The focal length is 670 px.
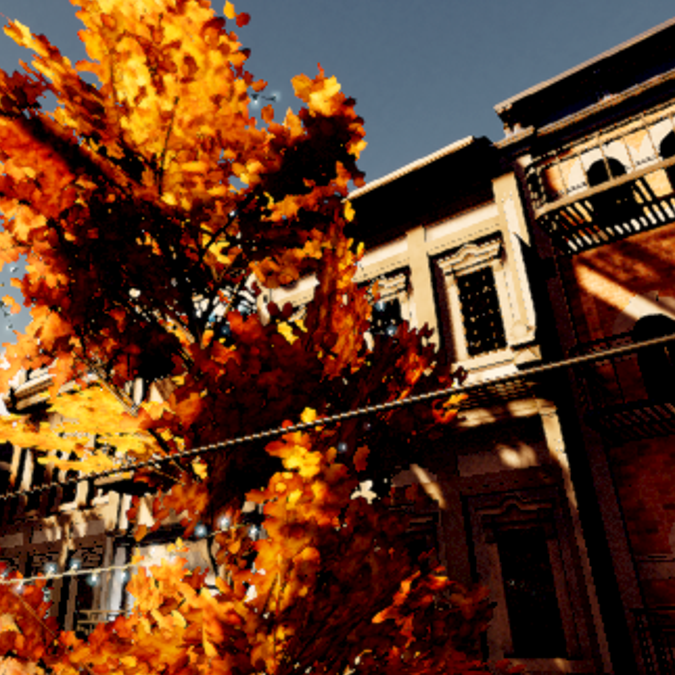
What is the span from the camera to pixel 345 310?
7164 millimetres

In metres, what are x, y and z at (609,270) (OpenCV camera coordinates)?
(3.58, -0.97, 9.62)

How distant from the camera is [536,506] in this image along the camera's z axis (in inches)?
356

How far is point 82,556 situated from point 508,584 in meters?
9.26

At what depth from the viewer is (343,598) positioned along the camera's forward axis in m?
5.64

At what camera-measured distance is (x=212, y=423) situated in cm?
578

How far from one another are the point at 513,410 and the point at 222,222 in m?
4.69

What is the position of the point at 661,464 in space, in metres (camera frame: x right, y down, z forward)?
(3.66, 1.40, 8.61)

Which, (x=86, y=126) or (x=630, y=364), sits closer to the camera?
(x=86, y=126)

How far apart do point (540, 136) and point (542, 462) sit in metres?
4.95

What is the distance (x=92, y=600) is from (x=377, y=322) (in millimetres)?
8314

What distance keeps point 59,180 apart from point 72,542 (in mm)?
10973

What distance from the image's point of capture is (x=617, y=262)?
959 cm

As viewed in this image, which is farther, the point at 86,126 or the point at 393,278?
the point at 393,278

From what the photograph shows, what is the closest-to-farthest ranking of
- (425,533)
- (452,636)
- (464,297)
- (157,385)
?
(452,636) → (425,533) → (464,297) → (157,385)

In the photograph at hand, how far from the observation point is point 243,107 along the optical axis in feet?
21.0

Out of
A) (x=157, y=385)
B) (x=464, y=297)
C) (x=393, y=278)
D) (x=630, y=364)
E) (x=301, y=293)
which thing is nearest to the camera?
(x=630, y=364)

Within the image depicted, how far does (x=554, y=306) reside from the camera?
9.74 meters

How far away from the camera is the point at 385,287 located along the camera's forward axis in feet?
37.7

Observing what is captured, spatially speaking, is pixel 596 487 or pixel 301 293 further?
pixel 301 293

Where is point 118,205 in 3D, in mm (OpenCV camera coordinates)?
(-2256, -1355, 6484)

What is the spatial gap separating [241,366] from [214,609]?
1817 millimetres

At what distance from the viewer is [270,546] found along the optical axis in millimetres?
5117
